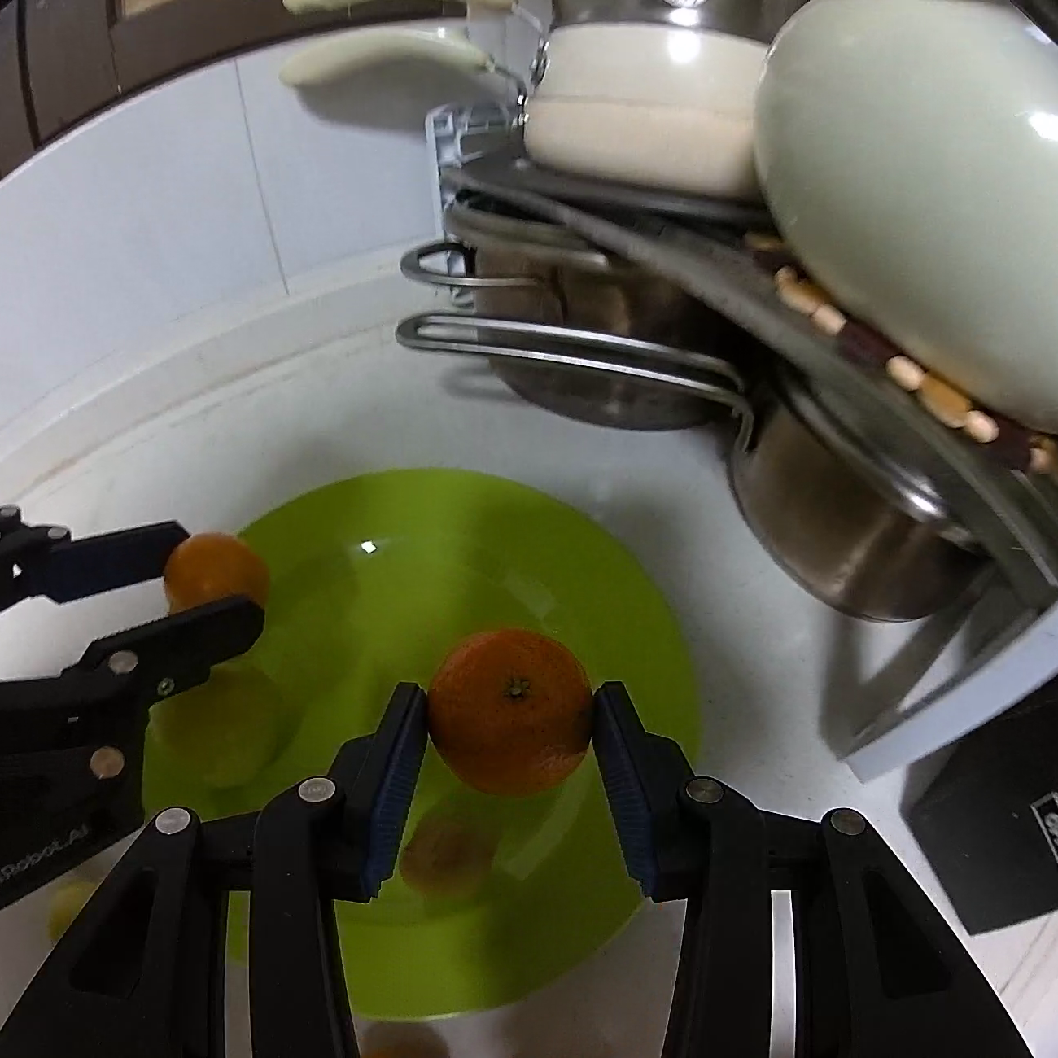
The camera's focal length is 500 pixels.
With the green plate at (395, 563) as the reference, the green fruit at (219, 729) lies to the left in the picture.
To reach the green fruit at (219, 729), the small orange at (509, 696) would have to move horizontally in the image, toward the left.
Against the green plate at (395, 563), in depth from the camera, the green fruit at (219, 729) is closer.
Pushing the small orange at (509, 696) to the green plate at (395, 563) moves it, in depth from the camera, farther
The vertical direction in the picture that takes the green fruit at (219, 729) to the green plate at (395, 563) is up.
